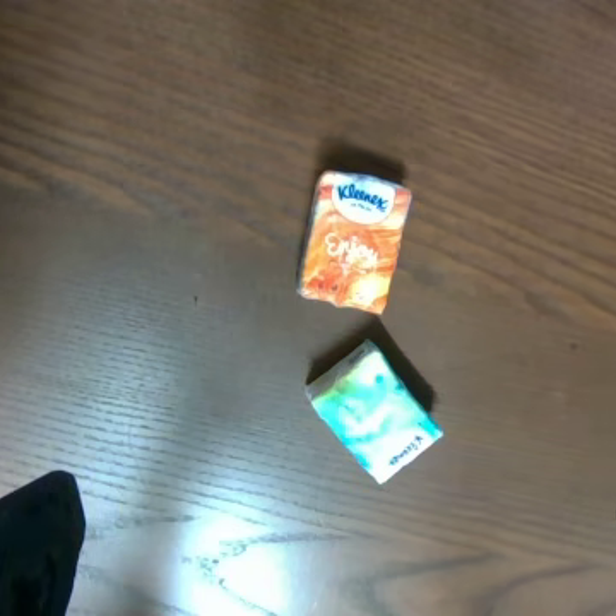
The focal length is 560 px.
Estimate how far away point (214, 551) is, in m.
0.36
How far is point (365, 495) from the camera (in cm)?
37.8
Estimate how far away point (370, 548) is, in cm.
38.6
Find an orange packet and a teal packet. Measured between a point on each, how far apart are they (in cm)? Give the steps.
Orange packet: pixel (360, 204), depth ≈ 31.0 cm
Teal packet: pixel (370, 411), depth ≈ 33.2 cm
Difference across the image ≈ 12.0 cm
Depth difference = 33.2 − 31.0 = 2.2 cm
Distance = √(difference across the image² + depth difference²) = √(12.0² + 2.2²) = 12.2 cm
